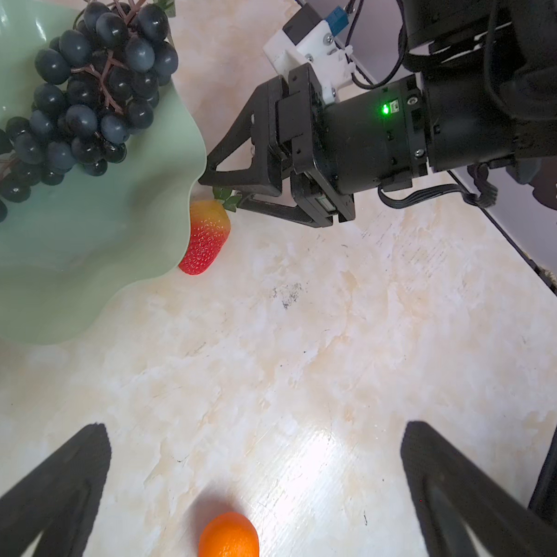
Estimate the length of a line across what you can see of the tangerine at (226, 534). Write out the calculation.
Real size ≈ 3.7 cm
Edges: (201, 534), (257, 534)
Size in pixels = 257 - 201 = 56 px
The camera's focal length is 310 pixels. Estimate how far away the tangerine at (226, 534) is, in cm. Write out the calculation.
Depth = focal length × real size / size in pixels = 310 × 3.7 / 56 = 20.5 cm
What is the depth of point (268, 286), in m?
0.280
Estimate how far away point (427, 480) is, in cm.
8.1
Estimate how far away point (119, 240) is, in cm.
24.5
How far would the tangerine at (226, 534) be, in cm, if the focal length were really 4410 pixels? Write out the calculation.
Depth = focal length × real size / size in pixels = 4410 × 3.7 / 56 = 291.4 cm
